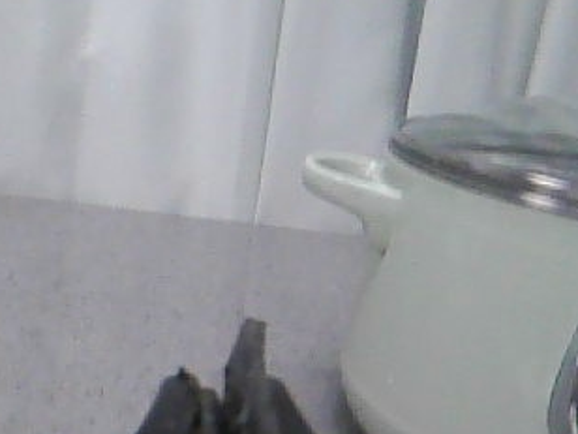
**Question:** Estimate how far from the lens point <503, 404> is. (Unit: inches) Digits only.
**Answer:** 13

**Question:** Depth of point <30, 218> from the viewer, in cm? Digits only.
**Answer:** 73

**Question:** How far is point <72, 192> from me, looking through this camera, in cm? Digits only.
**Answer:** 79

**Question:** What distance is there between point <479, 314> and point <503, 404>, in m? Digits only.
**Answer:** 0.03

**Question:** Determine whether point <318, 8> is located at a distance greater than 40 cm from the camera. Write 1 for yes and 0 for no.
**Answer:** 1

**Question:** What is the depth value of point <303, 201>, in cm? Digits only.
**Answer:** 81

